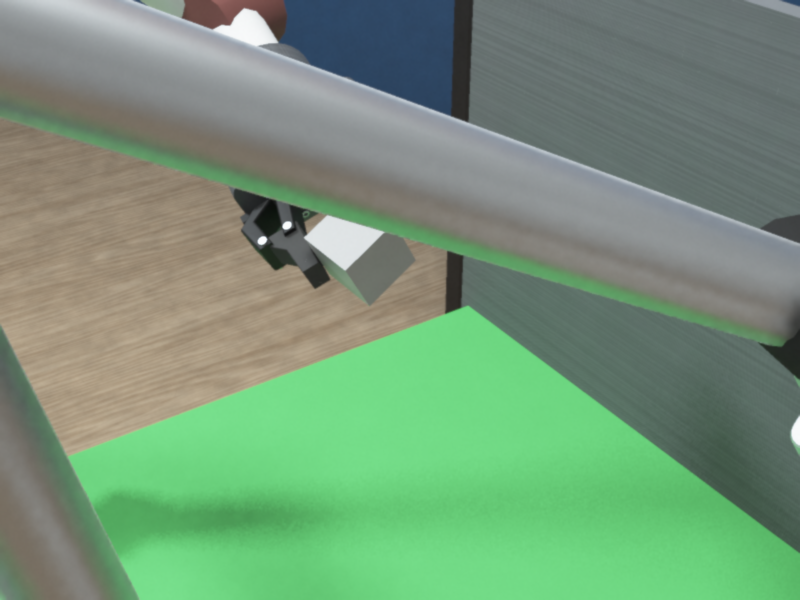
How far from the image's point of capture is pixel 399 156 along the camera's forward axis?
0.37 meters

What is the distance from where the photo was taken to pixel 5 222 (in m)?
3.01

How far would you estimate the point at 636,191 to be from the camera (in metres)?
0.43

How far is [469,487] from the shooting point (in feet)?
3.01

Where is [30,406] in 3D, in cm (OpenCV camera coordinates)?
(-13.8, 4.0, 39.6)

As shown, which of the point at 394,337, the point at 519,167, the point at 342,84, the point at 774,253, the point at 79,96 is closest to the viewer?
the point at 79,96

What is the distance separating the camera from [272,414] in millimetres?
1002

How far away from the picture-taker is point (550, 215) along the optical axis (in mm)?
402

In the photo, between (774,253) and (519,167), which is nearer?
(519,167)

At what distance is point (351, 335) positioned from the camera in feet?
8.32

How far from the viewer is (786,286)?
46.1 cm

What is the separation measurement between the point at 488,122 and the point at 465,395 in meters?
0.27

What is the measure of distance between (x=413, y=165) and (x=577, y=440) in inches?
25.27

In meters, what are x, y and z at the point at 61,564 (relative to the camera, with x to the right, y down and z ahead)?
(-0.134, 0.105, 0.421)

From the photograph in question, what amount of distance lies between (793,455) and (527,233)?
0.52m

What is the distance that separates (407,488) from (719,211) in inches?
13.64

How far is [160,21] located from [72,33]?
3.0 centimetres

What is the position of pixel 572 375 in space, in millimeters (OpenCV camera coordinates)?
(168, 74, 1039)

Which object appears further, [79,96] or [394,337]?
[394,337]

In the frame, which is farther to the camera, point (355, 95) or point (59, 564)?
point (59, 564)

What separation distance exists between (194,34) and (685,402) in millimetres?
673

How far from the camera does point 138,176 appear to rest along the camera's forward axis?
3262 mm

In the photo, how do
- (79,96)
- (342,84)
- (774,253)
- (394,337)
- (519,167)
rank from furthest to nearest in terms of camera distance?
1. (394,337)
2. (774,253)
3. (519,167)
4. (342,84)
5. (79,96)
